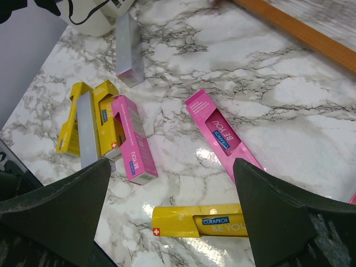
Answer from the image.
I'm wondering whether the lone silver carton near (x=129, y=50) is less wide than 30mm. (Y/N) N
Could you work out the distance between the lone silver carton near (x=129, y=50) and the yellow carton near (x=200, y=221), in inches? about 13.2in
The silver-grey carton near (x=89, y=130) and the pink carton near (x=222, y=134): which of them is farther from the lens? the silver-grey carton
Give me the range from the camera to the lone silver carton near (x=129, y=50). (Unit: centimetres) about 42.2cm
